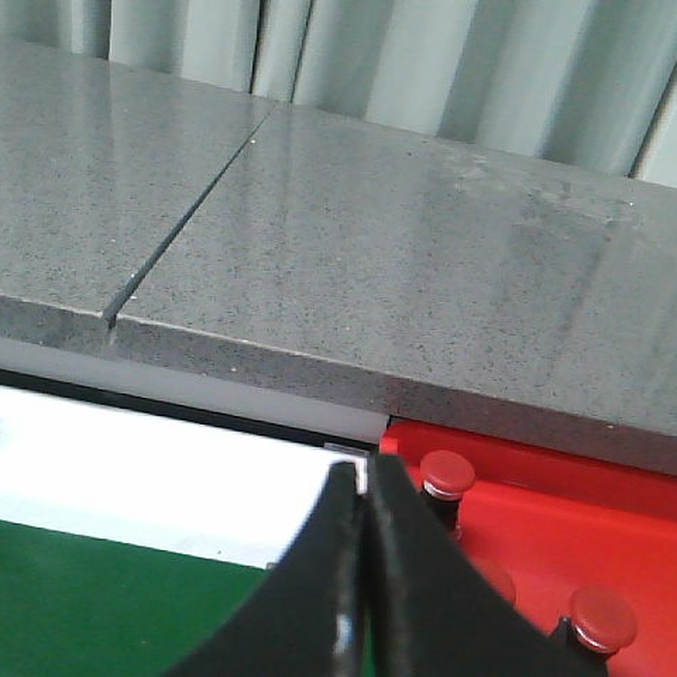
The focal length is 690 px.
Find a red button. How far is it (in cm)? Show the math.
Location: (604, 619)
Endpoints: (571, 620), (636, 620)
Span in the image = 636 - 571 = 65 px
Actual span ~ 3.7 cm
Depth = focal length * actual span / span in the image = 690 * 3.7 / 65 = 39.3 cm
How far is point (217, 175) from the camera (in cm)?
77.7
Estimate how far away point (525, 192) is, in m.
0.940
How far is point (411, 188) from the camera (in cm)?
87.0
